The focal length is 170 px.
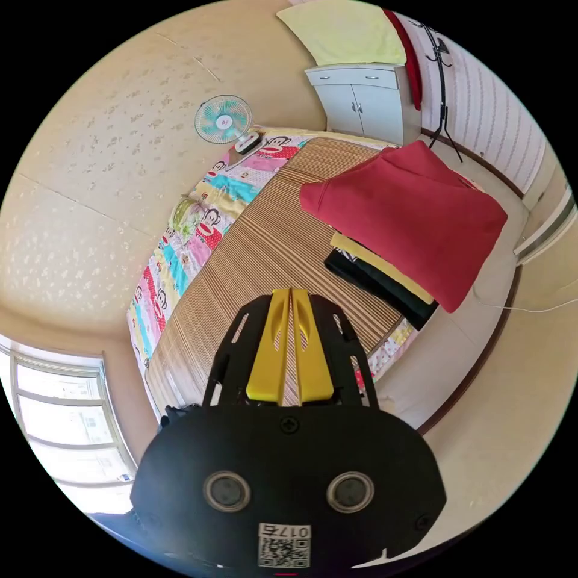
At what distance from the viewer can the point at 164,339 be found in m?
0.92

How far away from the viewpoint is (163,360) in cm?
89.8

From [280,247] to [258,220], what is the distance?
8.28 inches

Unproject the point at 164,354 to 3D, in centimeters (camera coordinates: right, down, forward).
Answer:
(-80.7, 39.3, 89.8)

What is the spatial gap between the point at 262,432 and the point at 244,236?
809 mm

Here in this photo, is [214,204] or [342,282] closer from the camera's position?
[342,282]

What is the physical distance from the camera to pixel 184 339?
0.82 meters

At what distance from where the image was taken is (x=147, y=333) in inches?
41.83

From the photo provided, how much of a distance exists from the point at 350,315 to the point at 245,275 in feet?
1.48

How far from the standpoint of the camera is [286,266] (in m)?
0.63

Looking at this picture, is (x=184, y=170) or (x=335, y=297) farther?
(x=184, y=170)

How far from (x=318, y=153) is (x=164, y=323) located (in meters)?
1.36

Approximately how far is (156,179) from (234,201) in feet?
2.66

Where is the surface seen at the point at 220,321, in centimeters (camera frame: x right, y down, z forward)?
(-30.1, 11.7, 72.3)

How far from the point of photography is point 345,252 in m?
0.47

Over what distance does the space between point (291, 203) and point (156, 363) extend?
4.370 ft

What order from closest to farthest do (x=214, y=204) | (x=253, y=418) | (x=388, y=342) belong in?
(x=253, y=418), (x=388, y=342), (x=214, y=204)

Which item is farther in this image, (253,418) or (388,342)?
(388,342)

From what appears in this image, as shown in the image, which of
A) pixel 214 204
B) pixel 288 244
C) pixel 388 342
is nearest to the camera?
pixel 388 342

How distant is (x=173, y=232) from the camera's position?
3.732 feet

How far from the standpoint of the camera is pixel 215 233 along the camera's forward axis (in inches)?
34.37

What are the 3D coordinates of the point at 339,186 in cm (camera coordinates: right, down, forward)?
(9.4, -19.4, 25.6)

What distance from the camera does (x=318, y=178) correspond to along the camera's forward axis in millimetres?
638
